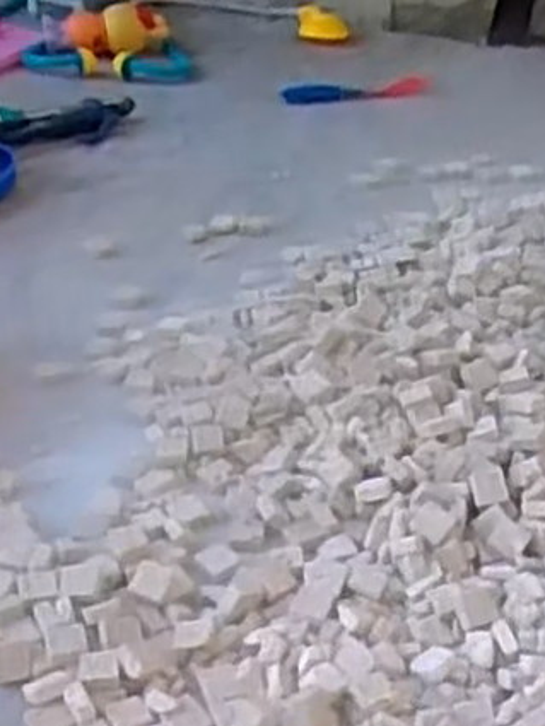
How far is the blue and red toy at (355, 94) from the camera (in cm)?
101.5
